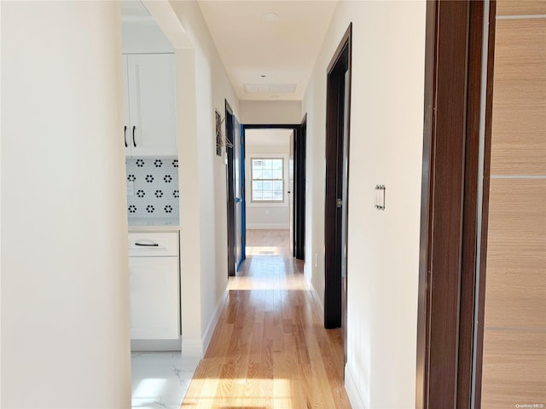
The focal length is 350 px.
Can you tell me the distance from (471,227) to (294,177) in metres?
4.51

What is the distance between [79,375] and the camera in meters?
0.95

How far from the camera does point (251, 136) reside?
8.34 m

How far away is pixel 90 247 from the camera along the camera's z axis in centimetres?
101

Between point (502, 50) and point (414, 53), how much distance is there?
244 millimetres

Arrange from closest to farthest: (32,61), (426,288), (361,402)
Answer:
(32,61)
(426,288)
(361,402)

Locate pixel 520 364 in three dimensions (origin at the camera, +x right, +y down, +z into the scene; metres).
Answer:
(0.75, 0.49, 1.05)

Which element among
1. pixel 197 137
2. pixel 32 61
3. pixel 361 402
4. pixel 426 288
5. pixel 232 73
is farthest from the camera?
pixel 232 73

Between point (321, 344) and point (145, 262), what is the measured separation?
1427 mm

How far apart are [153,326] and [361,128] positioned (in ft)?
6.27

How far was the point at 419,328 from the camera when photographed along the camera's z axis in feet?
3.42

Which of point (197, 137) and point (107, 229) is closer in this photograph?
point (107, 229)

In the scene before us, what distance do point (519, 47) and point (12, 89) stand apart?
50.3 inches

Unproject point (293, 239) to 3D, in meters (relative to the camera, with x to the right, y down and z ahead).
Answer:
(0.34, 0.58, 5.70)

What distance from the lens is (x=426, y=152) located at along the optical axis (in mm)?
995

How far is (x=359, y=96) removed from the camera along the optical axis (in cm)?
184

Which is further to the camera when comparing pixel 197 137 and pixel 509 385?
pixel 197 137

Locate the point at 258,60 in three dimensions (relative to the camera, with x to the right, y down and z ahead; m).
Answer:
(-0.15, -1.49, 3.59)

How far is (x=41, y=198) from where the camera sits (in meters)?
0.79

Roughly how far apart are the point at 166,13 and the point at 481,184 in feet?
5.55

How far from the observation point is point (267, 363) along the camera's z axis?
234 cm

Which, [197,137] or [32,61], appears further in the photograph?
[197,137]

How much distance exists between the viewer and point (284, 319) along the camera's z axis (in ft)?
10.2
